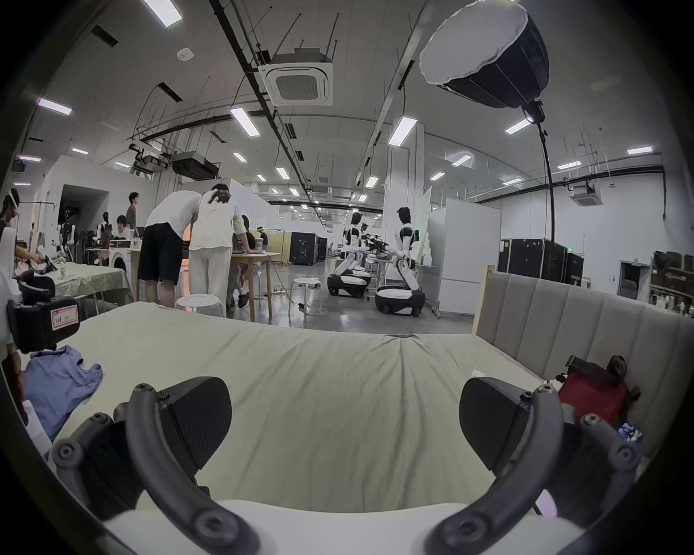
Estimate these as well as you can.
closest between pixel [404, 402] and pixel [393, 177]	pixel [404, 402]
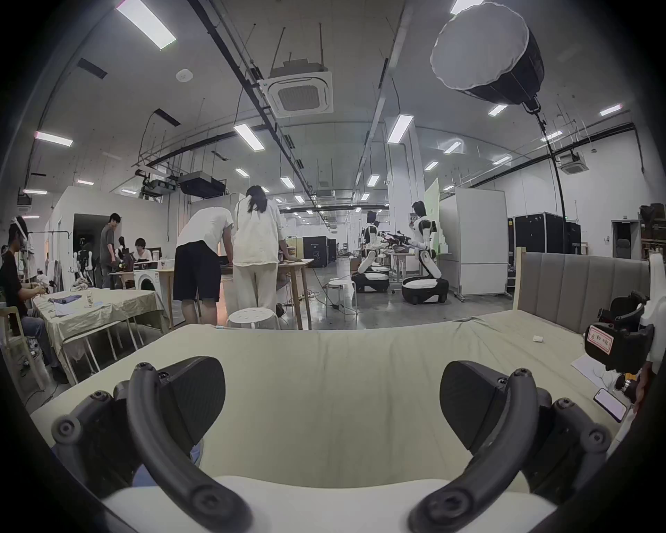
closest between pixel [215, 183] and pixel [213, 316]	pixel [213, 316]
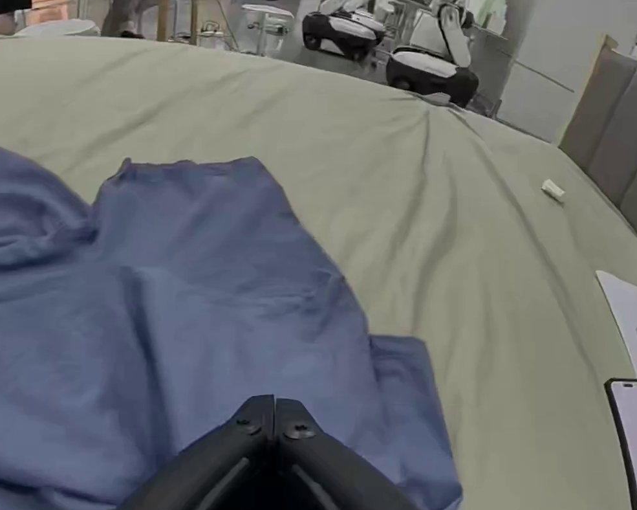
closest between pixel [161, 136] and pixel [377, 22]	pixel [161, 136]
